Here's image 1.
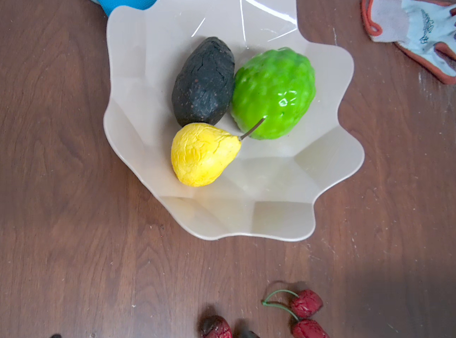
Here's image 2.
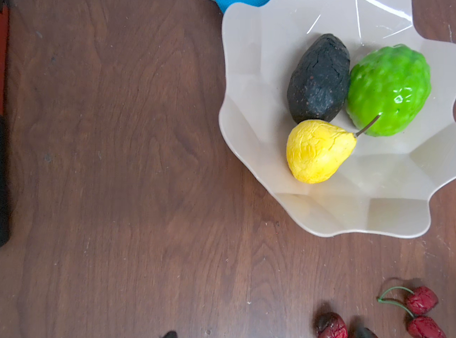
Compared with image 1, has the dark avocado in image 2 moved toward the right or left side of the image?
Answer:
right
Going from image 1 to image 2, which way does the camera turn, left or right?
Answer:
left
